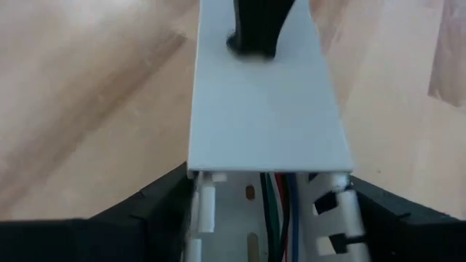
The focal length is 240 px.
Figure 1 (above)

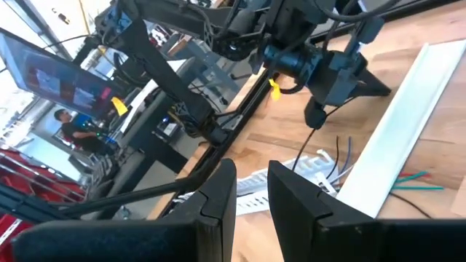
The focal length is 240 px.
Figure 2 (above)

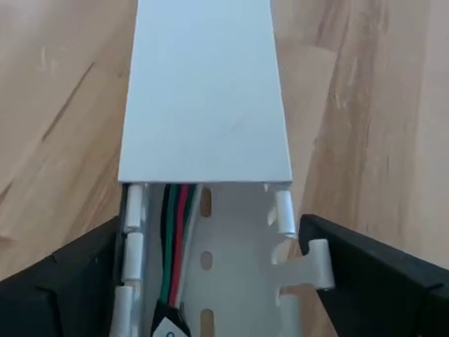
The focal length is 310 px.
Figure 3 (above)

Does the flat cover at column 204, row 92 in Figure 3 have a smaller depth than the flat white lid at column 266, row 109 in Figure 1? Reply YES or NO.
NO
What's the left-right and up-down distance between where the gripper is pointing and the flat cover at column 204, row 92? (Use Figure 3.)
0.2 in to the left / 1.8 in up
